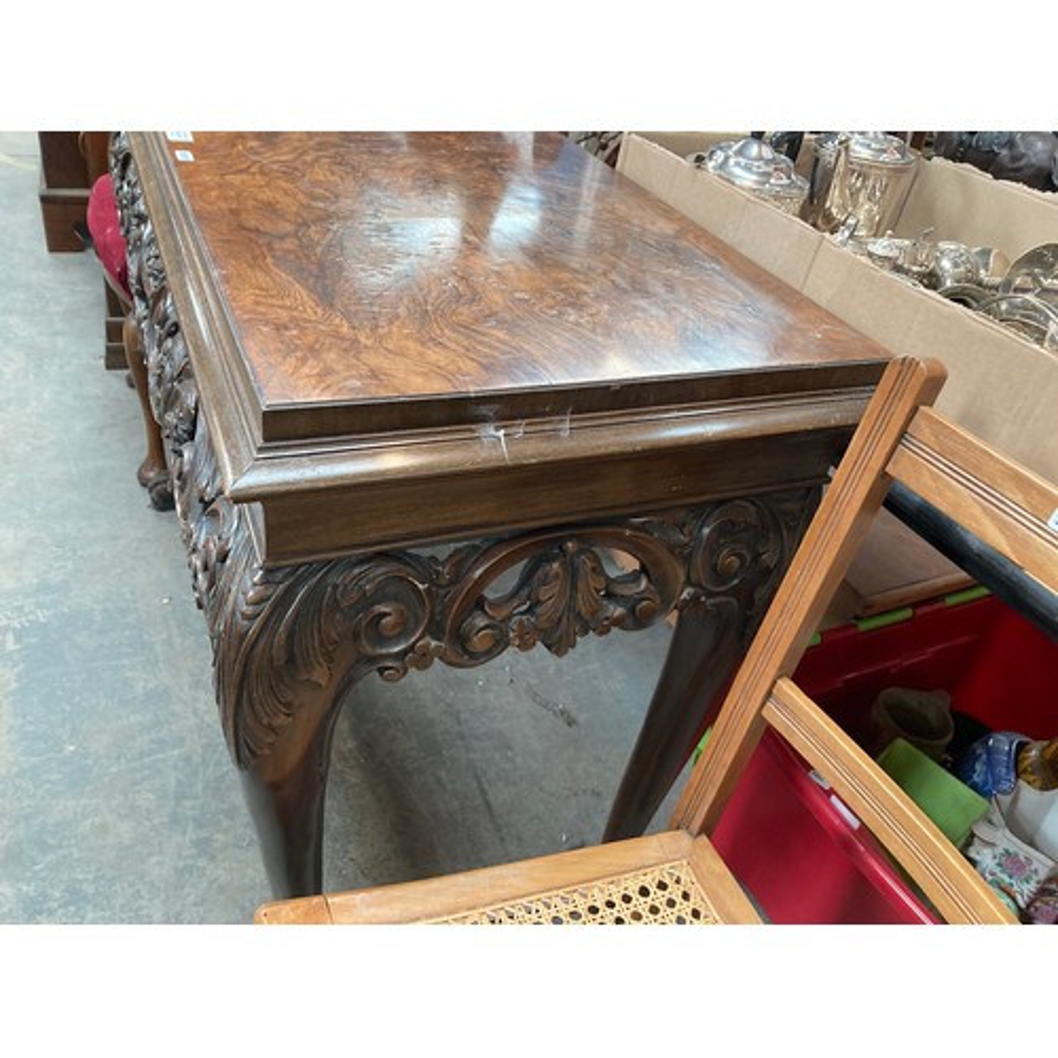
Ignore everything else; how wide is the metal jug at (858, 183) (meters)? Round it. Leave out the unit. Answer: 0.2
